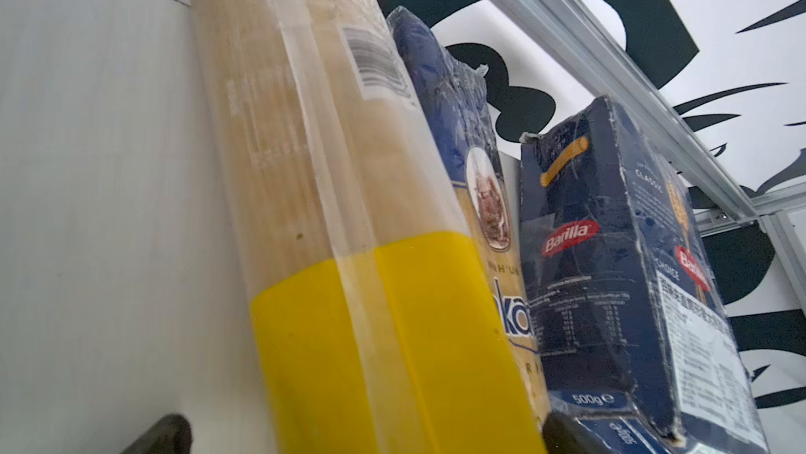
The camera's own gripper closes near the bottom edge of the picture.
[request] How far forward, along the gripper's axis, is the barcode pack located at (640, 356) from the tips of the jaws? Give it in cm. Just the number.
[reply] 6.6
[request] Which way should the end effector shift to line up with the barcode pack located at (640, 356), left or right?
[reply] right
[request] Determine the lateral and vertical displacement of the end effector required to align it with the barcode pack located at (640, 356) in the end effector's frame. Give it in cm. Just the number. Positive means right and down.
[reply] (13.3, 3.8)
